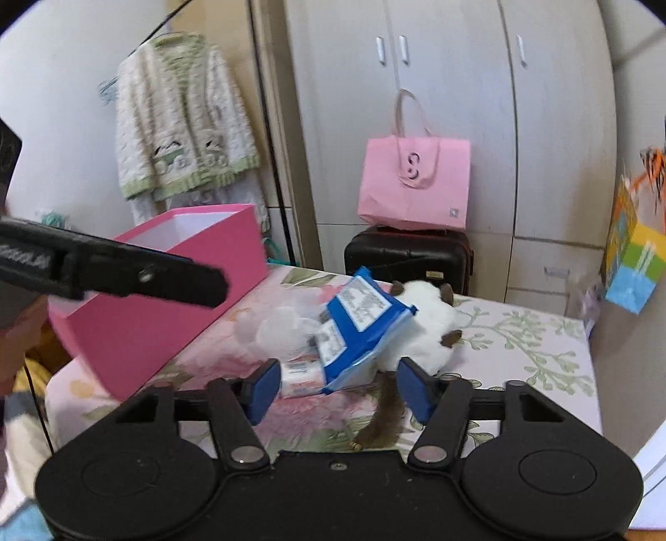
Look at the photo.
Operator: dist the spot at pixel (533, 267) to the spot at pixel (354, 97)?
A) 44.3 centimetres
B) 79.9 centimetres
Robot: B) 79.9 centimetres
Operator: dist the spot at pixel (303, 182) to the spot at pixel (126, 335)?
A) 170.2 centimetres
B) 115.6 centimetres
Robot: B) 115.6 centimetres
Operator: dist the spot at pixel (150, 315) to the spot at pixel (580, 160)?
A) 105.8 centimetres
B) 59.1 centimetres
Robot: A) 105.8 centimetres
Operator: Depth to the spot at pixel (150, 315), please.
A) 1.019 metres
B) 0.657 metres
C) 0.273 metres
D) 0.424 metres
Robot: C) 0.273 metres
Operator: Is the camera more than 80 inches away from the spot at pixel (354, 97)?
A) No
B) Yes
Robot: A) No
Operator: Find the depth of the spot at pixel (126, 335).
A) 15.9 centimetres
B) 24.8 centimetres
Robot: B) 24.8 centimetres
